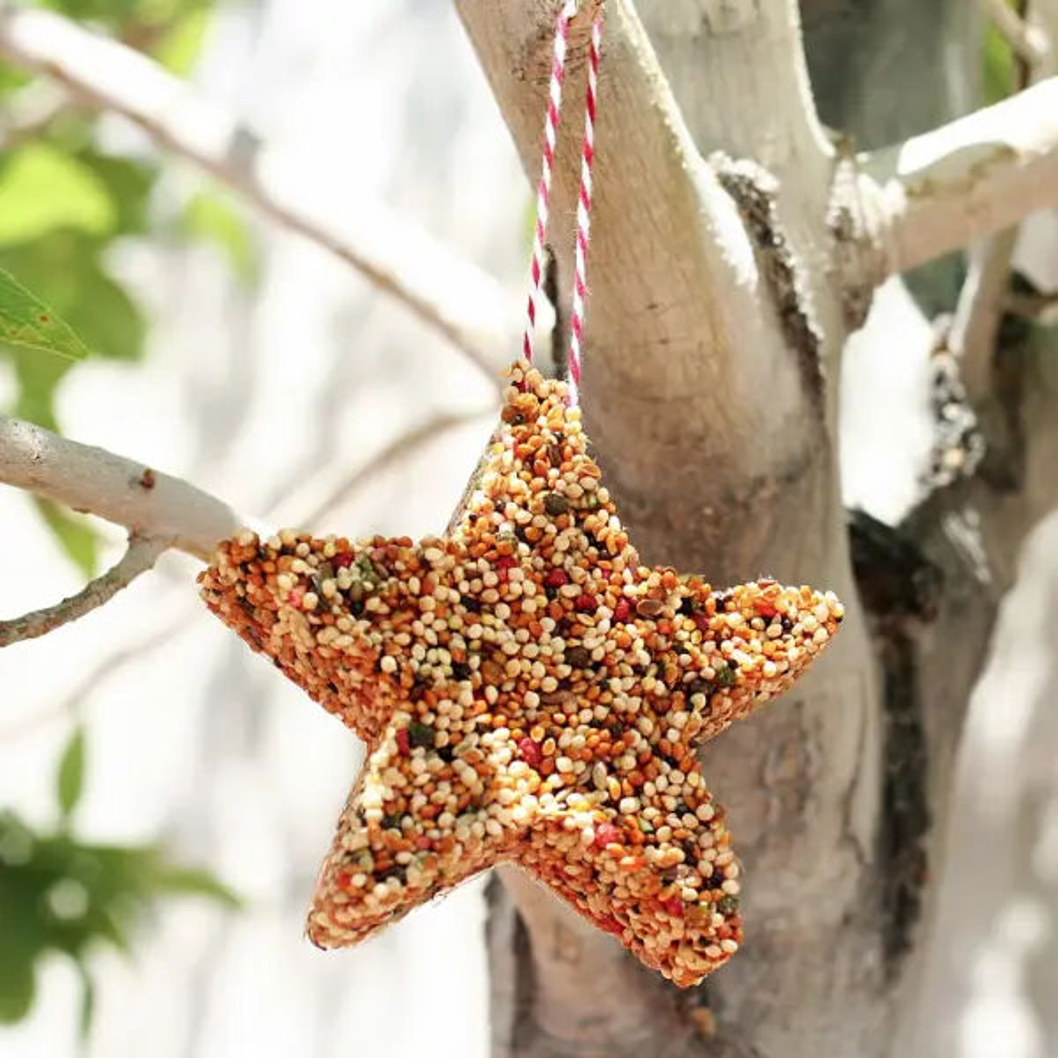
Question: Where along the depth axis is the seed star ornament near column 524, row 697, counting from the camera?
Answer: That's 29.9 centimeters.

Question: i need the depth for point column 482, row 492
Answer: Roughly 30.3 centimeters.

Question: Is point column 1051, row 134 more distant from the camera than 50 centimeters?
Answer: No.

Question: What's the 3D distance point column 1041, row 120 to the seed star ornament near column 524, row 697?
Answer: I'd say 12.7 centimeters.

